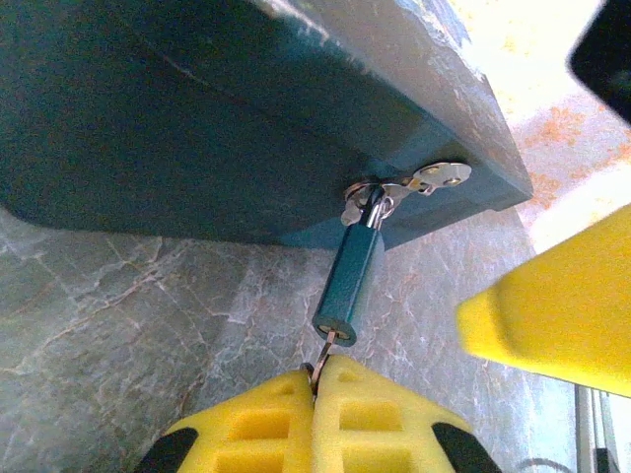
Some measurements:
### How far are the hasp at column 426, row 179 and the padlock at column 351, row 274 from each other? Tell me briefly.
The hasp at column 426, row 179 and the padlock at column 351, row 274 are 1.2 inches apart.

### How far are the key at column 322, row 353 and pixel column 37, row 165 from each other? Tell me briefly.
The key at column 322, row 353 and pixel column 37, row 165 are 2.7 inches apart.

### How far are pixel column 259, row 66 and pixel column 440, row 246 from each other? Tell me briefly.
Pixel column 259, row 66 and pixel column 440, row 246 are 9.5 inches apart.

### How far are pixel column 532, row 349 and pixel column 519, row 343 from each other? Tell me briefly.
Pixel column 532, row 349 and pixel column 519, row 343 are 0.1 inches apart.

